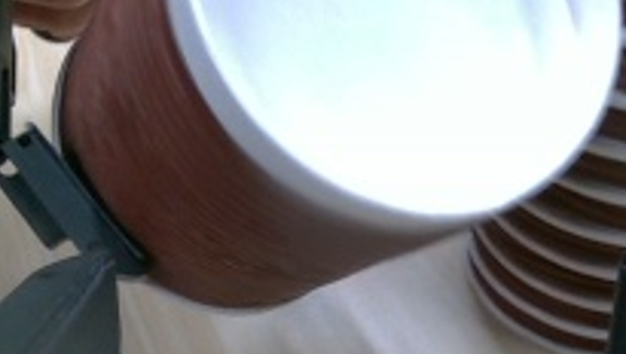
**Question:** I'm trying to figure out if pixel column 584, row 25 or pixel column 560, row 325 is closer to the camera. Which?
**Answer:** pixel column 584, row 25

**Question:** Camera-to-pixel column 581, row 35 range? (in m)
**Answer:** 0.096 m

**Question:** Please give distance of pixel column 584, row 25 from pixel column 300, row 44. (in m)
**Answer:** 0.041 m

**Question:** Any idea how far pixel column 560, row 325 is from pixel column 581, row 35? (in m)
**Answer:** 0.129 m

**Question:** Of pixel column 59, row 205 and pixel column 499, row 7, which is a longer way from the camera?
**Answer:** pixel column 59, row 205

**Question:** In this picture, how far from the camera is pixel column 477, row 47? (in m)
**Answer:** 0.092 m

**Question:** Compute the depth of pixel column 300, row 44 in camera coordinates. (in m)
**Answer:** 0.085 m

